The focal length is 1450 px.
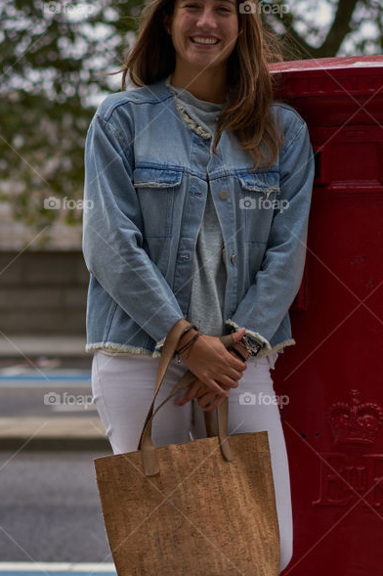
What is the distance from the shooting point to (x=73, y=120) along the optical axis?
20589 mm

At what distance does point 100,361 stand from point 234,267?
0.40m

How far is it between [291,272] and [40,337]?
2253 centimetres

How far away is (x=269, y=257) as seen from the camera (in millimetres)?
3478

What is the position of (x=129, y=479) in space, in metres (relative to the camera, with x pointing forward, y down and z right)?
(3.26, 0.43, -0.14)

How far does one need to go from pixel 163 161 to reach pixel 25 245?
18527 millimetres

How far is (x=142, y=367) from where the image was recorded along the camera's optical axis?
344cm

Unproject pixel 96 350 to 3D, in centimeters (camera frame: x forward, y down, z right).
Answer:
(346, 15, -23)

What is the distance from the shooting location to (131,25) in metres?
17.4

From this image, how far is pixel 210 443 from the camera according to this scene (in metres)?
3.31

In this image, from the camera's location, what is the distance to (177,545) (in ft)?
10.7

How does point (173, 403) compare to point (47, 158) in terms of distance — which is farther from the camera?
point (47, 158)

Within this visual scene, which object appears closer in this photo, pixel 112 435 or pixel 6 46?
pixel 112 435

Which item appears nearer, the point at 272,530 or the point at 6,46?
the point at 272,530

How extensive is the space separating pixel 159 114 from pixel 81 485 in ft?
20.0

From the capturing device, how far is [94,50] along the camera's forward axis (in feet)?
62.7

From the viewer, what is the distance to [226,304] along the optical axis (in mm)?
3483

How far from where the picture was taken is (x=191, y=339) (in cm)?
332

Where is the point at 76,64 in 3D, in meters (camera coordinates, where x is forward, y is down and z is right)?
(19.20, -2.94, -1.51)

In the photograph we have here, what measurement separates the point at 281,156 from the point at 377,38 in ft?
47.9

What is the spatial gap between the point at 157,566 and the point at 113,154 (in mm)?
973
